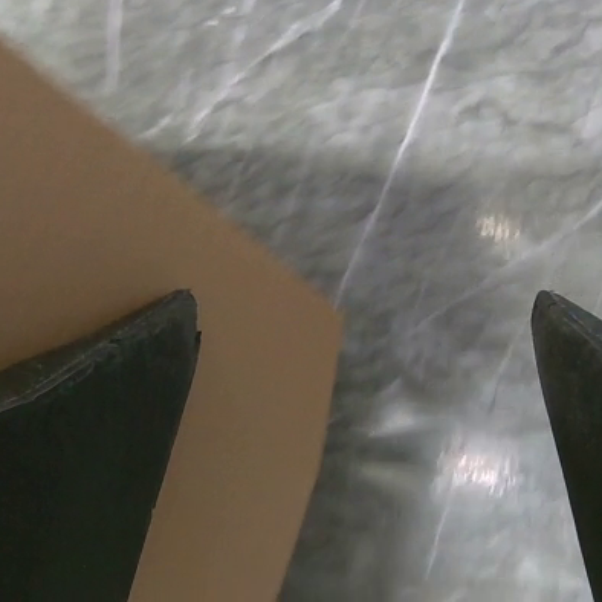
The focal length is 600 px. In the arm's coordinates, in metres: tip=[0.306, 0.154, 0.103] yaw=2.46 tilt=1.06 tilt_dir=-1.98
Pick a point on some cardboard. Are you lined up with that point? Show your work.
Cardboard: pixel (31, 223)
Where the gripper would land if lowered vertically: (476, 306)
Gap right in the image: about -0.040 m
Gap up in the image: about 0.016 m
Image right, in the arm's axes = (cos(yaw), sin(yaw)) = (cos(2.46), sin(2.46)) = (-0.777, 0.630)
Image up, in the arm's axes = (-sin(yaw), cos(yaw)) = (-0.630, -0.777)
Move = gap right * image right + gap up * image up = -0.040 * (-0.777, 0.630) + 0.016 * (-0.630, -0.777) = (0.021, -0.038) m
New position = tip + move = (0.306, 0.154) + (0.021, -0.038) = (0.327, 0.116) m
Length of the move = sqrt(0.021^2 + (-0.038)^2) = 0.043 m
Lined up (within 0.02 m)? 0.043 >= 0.02, so no
